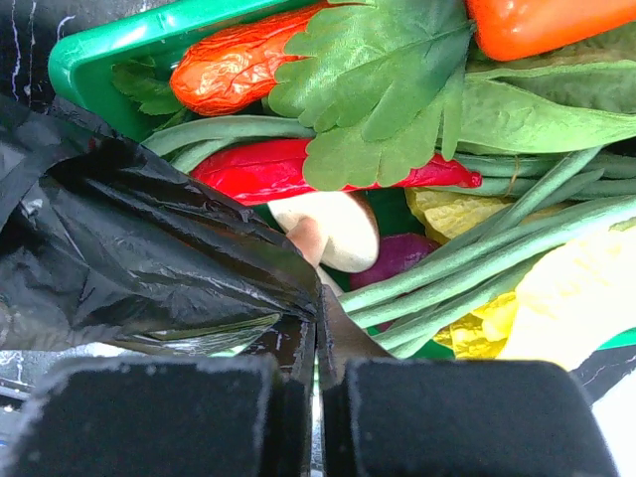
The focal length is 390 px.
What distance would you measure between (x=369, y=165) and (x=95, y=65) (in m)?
0.14

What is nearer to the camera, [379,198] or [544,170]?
[544,170]

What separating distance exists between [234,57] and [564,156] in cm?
17.1

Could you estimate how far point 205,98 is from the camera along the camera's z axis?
190 mm

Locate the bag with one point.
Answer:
(129, 248)

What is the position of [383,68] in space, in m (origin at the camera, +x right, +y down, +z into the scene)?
(0.027, -0.077, 0.172)

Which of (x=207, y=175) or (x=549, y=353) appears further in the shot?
(x=207, y=175)

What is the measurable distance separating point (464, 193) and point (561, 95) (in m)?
0.08

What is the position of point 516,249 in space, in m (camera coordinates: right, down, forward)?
(0.092, 0.003, 0.184)

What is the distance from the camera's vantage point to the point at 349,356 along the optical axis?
8.0 centimetres

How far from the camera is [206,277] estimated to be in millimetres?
113

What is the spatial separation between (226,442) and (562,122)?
19.2 cm

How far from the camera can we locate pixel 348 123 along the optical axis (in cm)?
17.6

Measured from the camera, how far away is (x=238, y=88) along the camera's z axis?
18.7 centimetres

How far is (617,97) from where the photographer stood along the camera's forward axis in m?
0.16

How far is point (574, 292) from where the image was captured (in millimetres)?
184

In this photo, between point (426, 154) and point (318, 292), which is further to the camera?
point (426, 154)

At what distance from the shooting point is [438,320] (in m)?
0.20
